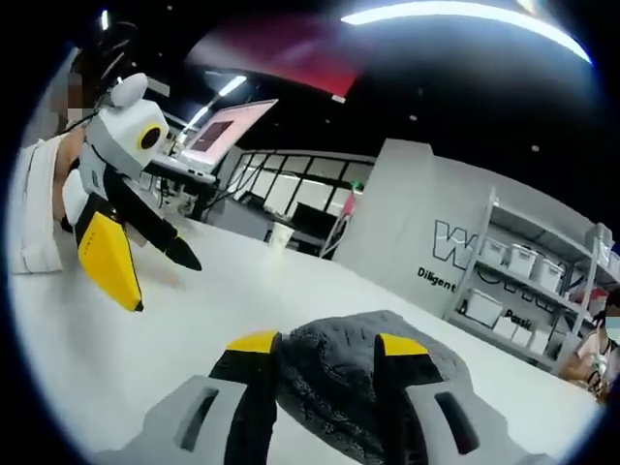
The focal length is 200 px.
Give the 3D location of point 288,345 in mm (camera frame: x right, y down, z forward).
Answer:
(-25, 78, 137)

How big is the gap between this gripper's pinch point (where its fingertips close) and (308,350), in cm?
3.0

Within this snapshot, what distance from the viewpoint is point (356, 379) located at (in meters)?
0.106

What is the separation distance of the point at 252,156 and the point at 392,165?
5.088 meters

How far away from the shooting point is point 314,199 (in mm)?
4323

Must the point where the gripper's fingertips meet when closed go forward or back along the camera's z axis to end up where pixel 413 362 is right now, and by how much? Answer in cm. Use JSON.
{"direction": "back", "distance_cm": 5.6}

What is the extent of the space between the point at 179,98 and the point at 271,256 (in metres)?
5.821

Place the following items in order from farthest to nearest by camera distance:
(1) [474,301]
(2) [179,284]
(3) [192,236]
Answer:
(1) [474,301]
(3) [192,236]
(2) [179,284]

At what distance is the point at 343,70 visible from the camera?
406 millimetres

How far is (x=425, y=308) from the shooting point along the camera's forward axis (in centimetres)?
217.1

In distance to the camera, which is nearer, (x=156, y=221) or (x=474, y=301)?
(x=156, y=221)

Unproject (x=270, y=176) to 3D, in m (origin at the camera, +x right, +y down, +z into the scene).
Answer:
(-1.450, -1.833, 5.510)

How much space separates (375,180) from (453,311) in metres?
2.069

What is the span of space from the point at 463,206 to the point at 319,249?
207.3cm

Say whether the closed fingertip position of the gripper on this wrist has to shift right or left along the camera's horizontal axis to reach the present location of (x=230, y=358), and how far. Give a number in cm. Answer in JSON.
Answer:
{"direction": "left", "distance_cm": 5.3}

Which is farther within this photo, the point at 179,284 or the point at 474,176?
the point at 474,176

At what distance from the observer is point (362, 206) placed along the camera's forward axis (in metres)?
2.866

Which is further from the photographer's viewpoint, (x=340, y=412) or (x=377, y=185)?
(x=377, y=185)

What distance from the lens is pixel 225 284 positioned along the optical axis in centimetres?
26.6

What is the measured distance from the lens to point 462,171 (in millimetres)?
2184

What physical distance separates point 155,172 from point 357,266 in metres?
2.625

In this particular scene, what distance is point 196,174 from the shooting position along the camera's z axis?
34.5 cm

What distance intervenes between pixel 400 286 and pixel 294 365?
8.388 ft

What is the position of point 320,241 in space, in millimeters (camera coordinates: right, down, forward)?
(-22, 7, 2836)

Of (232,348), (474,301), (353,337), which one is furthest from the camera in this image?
(474,301)

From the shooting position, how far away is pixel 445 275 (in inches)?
83.84

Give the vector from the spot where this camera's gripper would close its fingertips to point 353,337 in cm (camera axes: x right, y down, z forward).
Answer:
(1.4, 2.2, 2.2)
